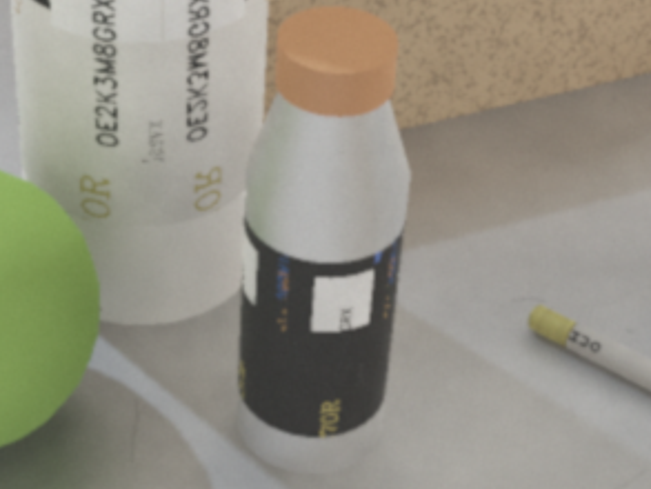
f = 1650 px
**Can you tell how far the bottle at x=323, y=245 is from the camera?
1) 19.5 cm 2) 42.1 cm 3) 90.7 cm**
2

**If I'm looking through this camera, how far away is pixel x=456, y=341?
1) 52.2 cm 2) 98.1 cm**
1

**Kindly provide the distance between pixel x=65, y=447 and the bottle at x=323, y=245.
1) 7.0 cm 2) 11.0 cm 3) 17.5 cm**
2

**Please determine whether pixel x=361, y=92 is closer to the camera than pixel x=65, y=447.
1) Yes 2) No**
1

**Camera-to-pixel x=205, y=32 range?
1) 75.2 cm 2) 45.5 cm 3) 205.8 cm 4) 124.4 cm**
2

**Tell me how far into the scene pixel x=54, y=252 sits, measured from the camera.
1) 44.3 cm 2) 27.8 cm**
1

